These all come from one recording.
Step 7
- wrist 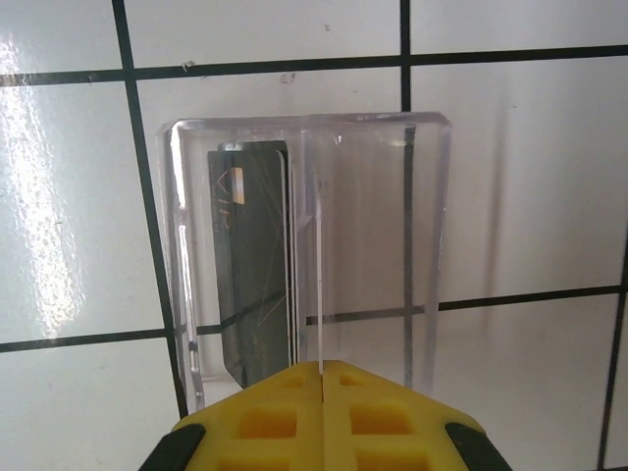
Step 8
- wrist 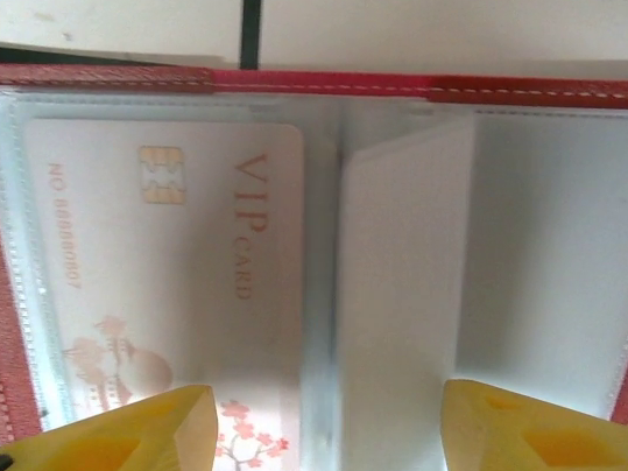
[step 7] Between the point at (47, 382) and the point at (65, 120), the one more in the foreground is the point at (65, 120).
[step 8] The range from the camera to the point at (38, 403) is 112 millimetres.
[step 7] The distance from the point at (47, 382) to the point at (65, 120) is 107 millimetres.
